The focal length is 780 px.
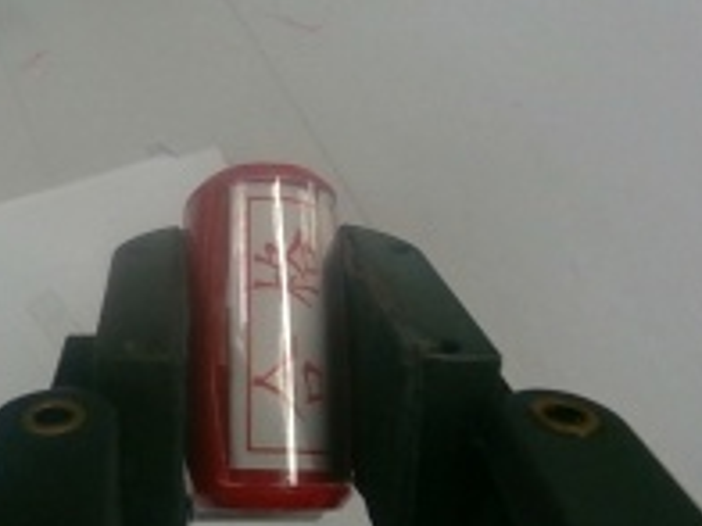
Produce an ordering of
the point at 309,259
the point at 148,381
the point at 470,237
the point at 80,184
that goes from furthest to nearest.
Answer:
the point at 470,237 > the point at 80,184 > the point at 309,259 > the point at 148,381

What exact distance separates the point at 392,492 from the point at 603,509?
0.87 inches

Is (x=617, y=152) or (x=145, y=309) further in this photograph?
(x=617, y=152)

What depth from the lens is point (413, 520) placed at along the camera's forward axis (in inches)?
3.09

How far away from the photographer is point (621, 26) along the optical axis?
0.332m

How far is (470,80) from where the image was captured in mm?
303

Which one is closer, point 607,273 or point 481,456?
point 481,456

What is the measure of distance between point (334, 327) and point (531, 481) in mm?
31

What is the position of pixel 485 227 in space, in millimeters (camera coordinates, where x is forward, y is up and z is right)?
(269, 12, 42)

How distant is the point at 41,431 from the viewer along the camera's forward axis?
0.064 meters

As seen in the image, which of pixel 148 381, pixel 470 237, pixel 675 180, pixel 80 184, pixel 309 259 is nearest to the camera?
pixel 148 381

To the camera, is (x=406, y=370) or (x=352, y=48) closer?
(x=406, y=370)

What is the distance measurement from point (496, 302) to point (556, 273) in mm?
24

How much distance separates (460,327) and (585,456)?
1.7cm

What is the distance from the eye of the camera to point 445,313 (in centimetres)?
8.3

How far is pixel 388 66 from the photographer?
0.299 m

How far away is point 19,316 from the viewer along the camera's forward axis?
8.49 inches

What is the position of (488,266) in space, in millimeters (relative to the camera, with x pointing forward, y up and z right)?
(261, -1, 42)

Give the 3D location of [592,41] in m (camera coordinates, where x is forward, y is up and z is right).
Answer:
(0.325, 0.086, 0.091)

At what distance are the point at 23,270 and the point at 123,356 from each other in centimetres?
17.1

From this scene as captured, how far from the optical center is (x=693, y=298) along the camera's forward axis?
0.270 metres

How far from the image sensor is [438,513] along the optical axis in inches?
3.11

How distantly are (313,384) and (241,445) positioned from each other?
11 mm
